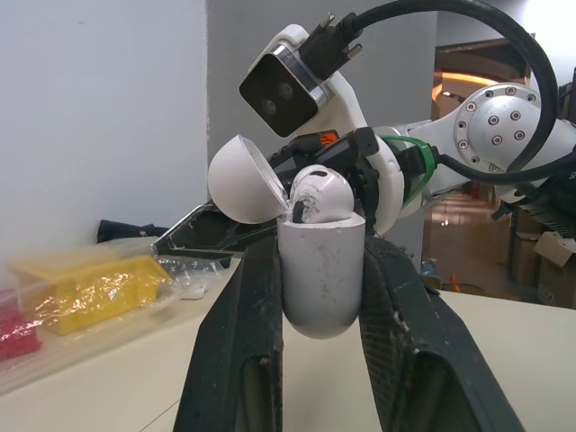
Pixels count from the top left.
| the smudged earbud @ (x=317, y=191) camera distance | 81 millimeters |
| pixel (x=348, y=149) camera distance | 165 millimeters |
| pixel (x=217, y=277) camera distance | 506 millimeters |
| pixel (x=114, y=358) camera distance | 384 millimeters |
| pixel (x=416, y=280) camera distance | 71 millimeters |
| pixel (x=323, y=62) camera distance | 167 millimeters |
